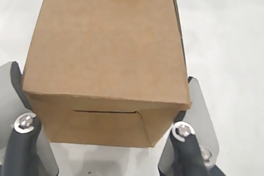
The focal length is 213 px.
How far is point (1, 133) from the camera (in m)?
0.083
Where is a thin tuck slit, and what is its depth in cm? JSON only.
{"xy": [102, 112], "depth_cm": 10.2}
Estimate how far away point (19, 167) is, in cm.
7.0
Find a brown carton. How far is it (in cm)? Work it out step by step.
Position in the image: (107, 49)
Edge pixels: (26, 61), (186, 74)
Apparent size = √((186 - 26)² + (74 - 61)²) = 161 px
Physical size ≈ 7.6 cm
Depth = focal length · physical size / apparent size = 213 · 7.6 / 161 = 10.1 cm
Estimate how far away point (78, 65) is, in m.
0.098
